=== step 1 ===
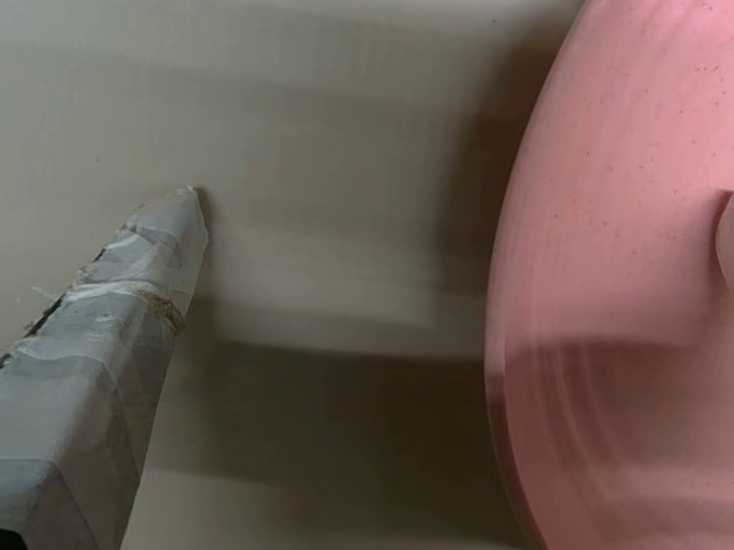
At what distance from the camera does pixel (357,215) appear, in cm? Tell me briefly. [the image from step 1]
Roughly 13.0 centimeters from the viewpoint.

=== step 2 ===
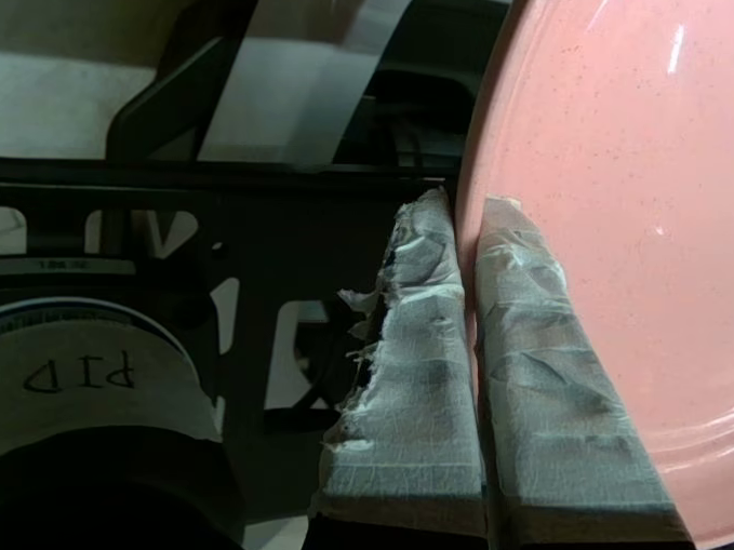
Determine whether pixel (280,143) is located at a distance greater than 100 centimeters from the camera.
no

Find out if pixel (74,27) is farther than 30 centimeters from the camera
yes

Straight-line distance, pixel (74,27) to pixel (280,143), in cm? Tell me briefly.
Best guess: 26.4 centimeters.

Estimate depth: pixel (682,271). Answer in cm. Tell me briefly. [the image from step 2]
18.2 centimeters or so.

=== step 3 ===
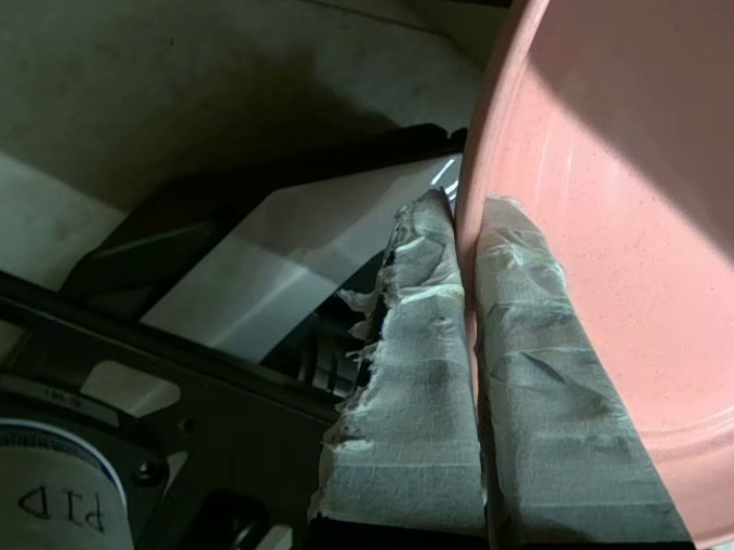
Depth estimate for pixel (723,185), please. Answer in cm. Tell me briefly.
Approximately 17.8 centimeters.

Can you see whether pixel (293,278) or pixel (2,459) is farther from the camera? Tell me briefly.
Probably pixel (293,278).

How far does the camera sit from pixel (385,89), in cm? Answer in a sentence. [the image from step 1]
The camera is 12.1 centimeters from pixel (385,89).

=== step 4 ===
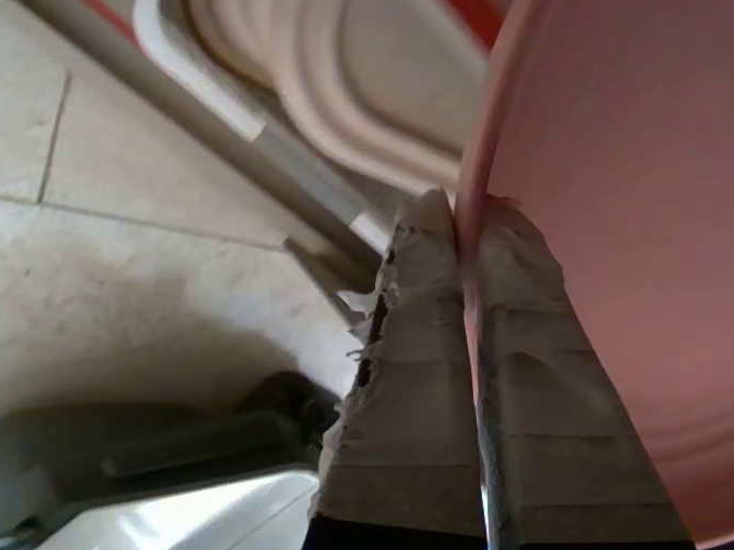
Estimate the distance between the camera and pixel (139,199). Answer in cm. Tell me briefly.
Roughly 62.9 centimeters from the viewpoint.

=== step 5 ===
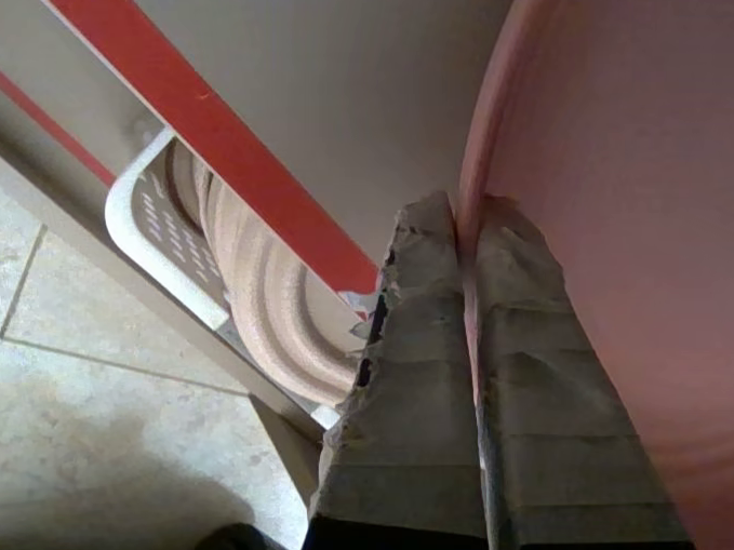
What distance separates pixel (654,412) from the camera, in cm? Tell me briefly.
19.7 centimeters from the camera.

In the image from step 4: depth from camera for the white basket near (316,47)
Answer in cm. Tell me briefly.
About 24.3 centimeters from the camera.

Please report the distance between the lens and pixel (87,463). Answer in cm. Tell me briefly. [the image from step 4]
50.1 centimeters from the camera.

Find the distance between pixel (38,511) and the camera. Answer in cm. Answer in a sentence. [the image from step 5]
Pixel (38,511) sits about 64.0 centimeters away.

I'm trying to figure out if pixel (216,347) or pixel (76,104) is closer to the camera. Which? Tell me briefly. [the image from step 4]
Pixel (76,104), I think.

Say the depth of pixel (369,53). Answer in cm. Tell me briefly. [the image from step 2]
43.4 centimeters from the camera.

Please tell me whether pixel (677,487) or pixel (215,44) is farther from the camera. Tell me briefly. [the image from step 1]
Pixel (677,487), by depth.

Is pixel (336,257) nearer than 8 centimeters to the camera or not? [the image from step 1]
no

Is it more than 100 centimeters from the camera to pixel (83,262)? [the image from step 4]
no

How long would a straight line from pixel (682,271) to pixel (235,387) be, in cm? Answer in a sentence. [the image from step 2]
My estimate is 16.6 centimeters.

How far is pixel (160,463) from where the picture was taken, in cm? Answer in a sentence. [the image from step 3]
The depth is 25.6 centimeters.

